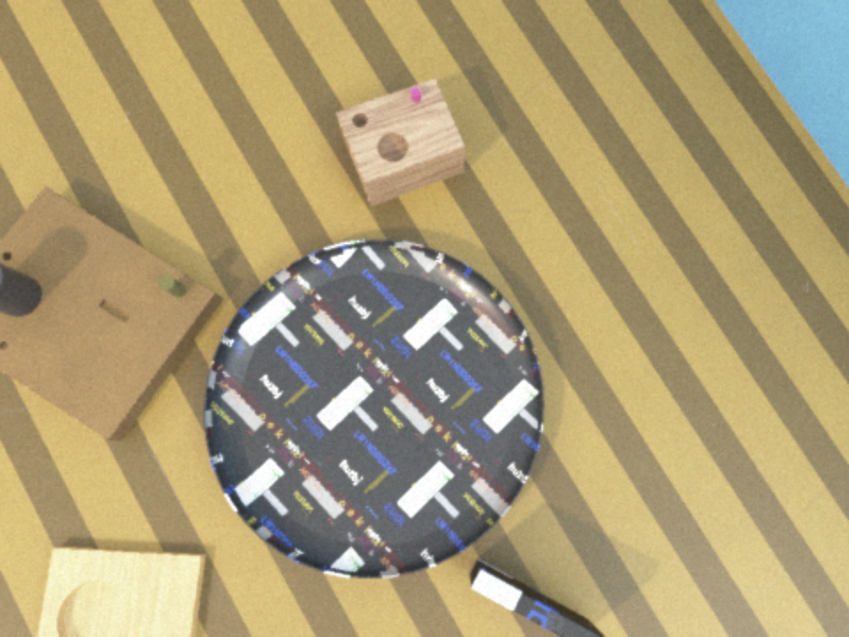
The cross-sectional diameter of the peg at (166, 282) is 0.009 meters.
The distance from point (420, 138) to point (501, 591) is 0.267 meters.
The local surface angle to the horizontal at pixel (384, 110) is 0°.
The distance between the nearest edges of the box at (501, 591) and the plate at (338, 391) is 0.010 meters.
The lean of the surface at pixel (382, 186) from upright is 1°.
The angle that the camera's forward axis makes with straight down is 12°.
